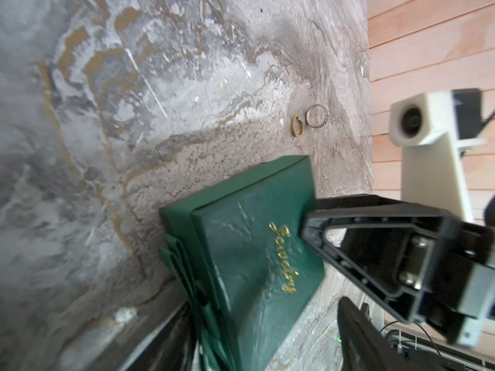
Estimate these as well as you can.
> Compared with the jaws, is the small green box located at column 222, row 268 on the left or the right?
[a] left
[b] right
a
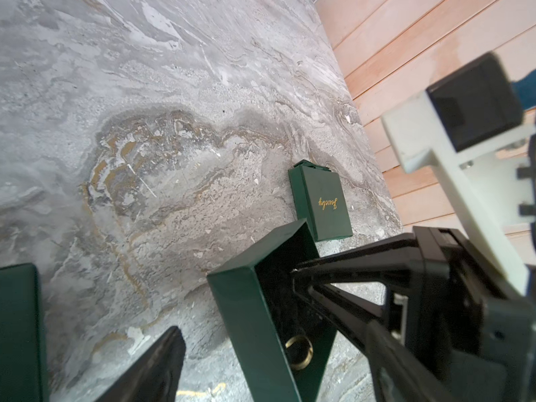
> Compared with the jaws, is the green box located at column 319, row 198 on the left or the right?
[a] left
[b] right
b
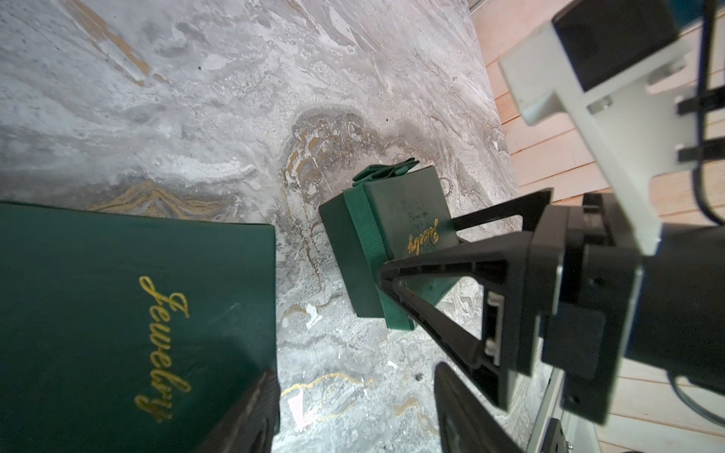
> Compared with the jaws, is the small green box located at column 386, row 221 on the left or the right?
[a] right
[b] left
a
